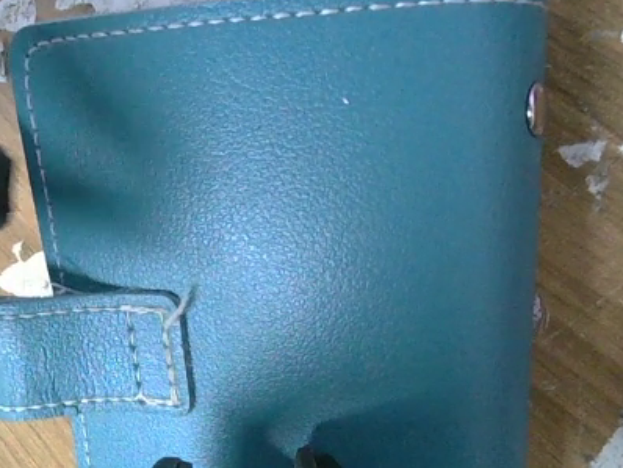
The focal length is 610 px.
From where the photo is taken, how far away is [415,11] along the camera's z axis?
76 millimetres

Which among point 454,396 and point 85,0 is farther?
point 85,0

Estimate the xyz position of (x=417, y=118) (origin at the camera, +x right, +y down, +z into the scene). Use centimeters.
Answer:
(1.3, -1.4, 7.8)

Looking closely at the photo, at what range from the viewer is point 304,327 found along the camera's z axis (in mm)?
88

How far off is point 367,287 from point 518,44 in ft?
0.115

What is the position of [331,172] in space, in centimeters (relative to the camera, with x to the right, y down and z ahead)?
(0.2, -0.8, 8.2)

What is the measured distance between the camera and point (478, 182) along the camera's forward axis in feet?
0.259

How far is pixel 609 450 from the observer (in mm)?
93

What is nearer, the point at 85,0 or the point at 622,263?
the point at 622,263

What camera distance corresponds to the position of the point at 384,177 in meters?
0.081

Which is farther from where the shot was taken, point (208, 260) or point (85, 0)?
point (85, 0)

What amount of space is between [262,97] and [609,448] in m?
0.072

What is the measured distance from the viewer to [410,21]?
77 mm

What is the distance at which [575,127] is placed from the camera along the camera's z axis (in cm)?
9.2

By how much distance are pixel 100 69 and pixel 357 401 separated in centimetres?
6.1

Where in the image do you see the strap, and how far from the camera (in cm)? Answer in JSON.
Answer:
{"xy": [100, 356], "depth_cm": 9.7}

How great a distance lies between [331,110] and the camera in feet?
0.265

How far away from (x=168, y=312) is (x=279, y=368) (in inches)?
0.76
